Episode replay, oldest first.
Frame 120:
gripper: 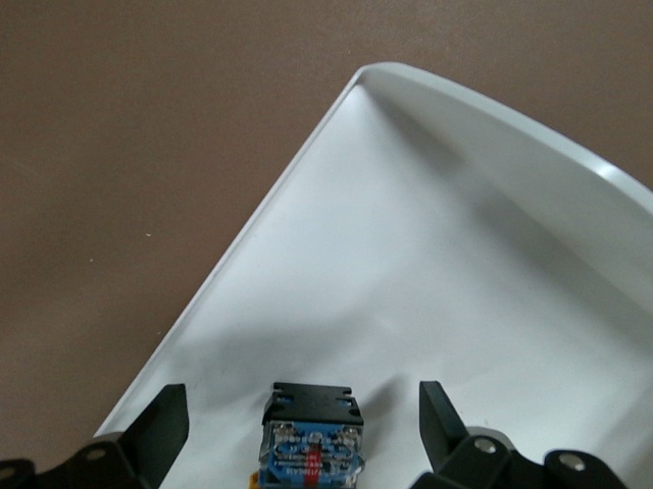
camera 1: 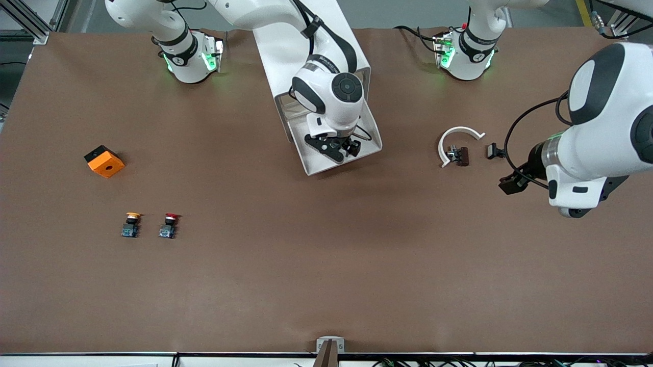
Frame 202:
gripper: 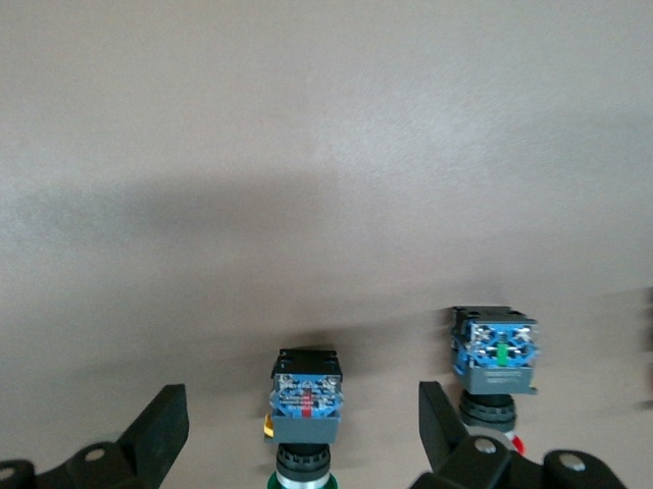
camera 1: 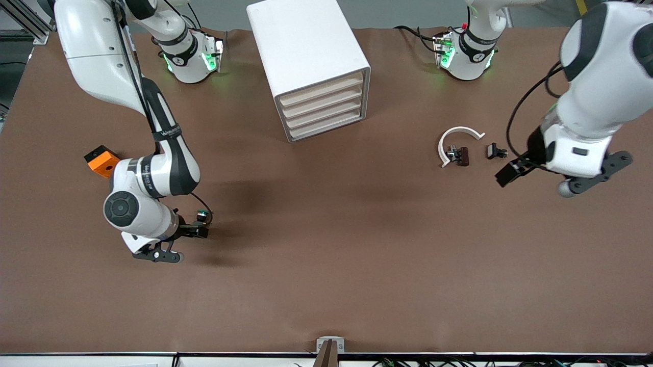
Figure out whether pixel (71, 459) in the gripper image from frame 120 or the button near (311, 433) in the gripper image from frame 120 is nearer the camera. Going with pixel (71, 459) in the gripper image from frame 120.
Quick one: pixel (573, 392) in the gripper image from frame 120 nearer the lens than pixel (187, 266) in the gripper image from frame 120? Yes.
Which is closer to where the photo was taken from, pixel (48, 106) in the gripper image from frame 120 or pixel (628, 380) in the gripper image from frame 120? It looks like pixel (628, 380) in the gripper image from frame 120 is nearer.
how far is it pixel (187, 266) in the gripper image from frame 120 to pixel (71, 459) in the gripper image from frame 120 Somewhere around 136 mm.
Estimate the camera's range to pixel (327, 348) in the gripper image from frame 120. Estimated at 166 mm.
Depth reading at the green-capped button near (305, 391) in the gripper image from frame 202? About 195 mm.
